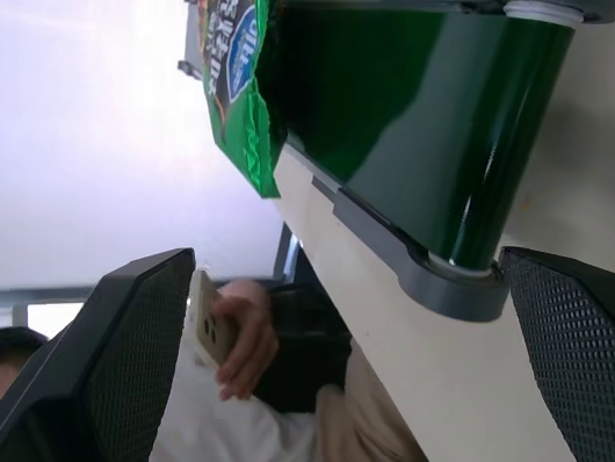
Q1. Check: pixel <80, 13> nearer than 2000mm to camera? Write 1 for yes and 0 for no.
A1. 1

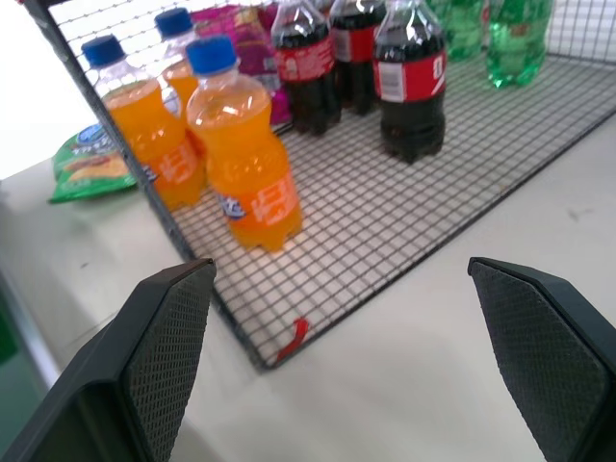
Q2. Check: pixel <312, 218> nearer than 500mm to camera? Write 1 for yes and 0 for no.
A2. 1

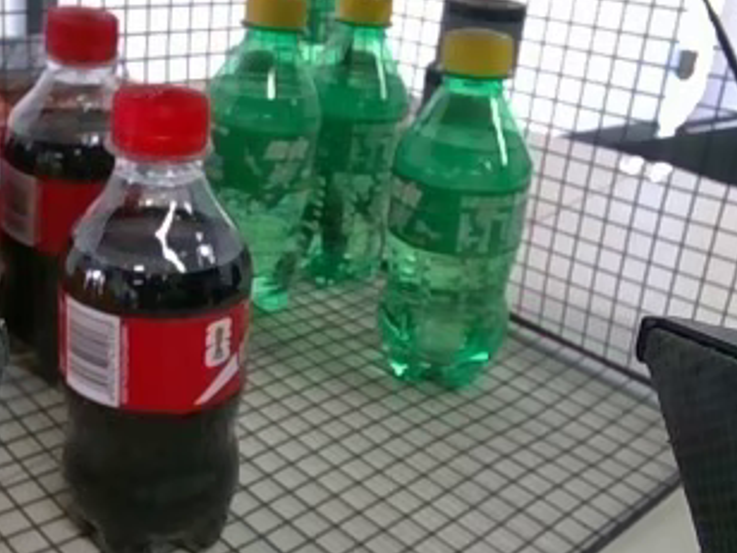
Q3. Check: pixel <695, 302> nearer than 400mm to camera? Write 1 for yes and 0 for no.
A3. 0

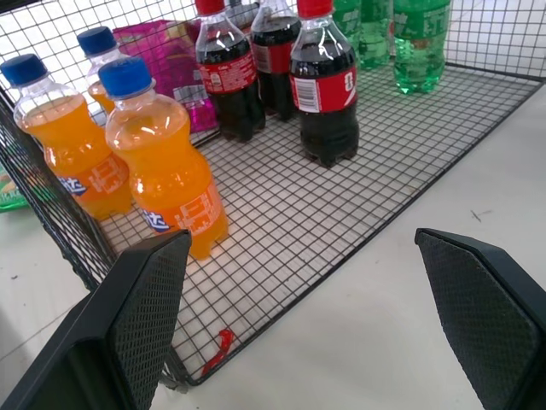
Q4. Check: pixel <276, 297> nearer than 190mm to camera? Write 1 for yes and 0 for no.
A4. 0

